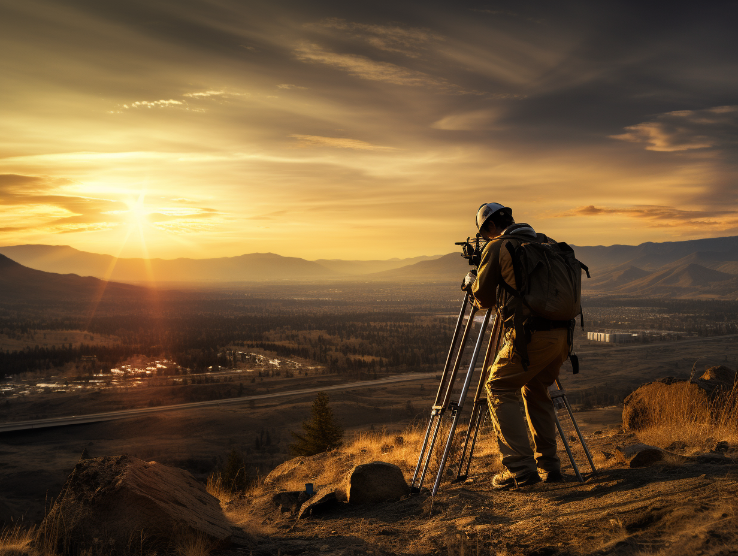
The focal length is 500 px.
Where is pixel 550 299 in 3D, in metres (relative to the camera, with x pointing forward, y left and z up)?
(4.75, -1.73, -0.21)

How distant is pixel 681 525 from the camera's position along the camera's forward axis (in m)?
3.34

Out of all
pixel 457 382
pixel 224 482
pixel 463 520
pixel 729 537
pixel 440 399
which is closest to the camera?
pixel 729 537

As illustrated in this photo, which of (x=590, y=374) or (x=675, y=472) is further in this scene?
(x=590, y=374)

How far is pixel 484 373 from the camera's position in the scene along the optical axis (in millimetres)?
5625

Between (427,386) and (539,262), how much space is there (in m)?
53.0

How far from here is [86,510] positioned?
4.81 meters

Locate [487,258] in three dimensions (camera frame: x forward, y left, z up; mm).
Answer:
(4906, -1171, 192)

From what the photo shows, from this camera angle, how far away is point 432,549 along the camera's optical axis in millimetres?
4059

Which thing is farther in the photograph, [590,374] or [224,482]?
[590,374]

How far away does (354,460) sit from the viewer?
9523 millimetres

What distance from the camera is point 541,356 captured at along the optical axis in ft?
16.0

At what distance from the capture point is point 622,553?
3178mm

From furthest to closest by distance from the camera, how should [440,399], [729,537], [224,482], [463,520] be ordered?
1. [224,482]
2. [440,399]
3. [463,520]
4. [729,537]

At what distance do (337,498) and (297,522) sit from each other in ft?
2.02

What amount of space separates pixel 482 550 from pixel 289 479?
6603 millimetres

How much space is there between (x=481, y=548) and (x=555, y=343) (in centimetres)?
201

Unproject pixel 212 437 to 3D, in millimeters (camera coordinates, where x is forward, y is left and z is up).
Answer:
(38188, 11963, -12239)

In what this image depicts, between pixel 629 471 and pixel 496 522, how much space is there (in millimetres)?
1821

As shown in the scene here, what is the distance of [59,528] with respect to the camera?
186 inches

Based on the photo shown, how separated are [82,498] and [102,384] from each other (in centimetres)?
6717

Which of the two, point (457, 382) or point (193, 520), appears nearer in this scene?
point (193, 520)

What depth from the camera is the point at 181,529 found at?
4734 mm
